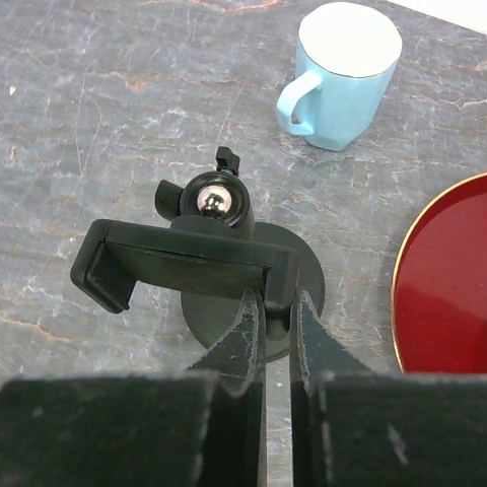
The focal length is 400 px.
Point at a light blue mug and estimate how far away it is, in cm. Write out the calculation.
Pixel: (350, 45)
Endpoints: (296, 63), (385, 89)
Size in the image = sqrt((385 - 296)**2 + (89 - 63)**2) = 93 px
Actual size ~ 7.5 cm
Depth = focal length * actual size / size in the image = 400 * 7.5 / 93 = 32.3 cm
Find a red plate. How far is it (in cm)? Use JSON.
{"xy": [476, 261], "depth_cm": 36.3}
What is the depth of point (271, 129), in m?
0.410
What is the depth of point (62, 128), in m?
0.393
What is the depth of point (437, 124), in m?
0.428
